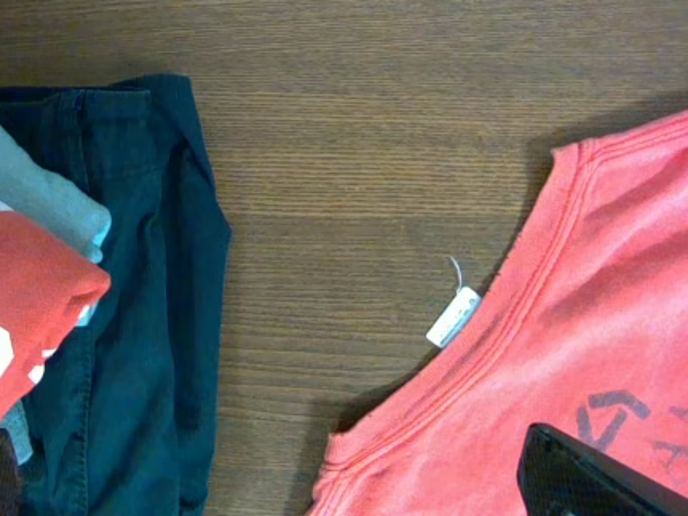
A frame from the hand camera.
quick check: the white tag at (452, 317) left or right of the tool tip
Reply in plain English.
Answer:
Right, that's it.
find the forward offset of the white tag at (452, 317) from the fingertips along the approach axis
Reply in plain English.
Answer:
About 15.5 centimetres.
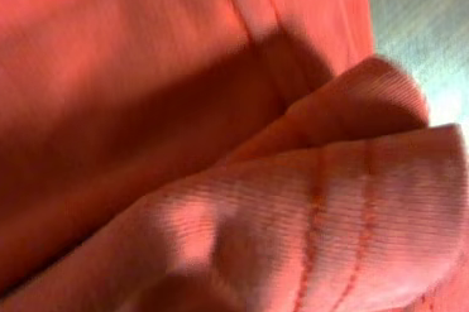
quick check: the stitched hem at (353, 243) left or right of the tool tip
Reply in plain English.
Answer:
Right, that's it.
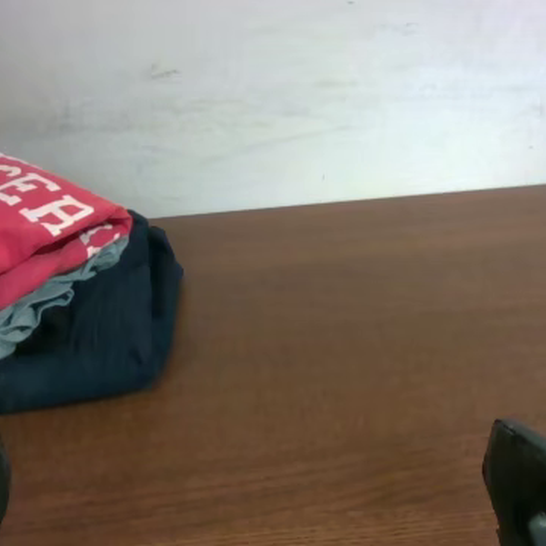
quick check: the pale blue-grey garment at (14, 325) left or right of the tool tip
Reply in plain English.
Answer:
Left, that's it.
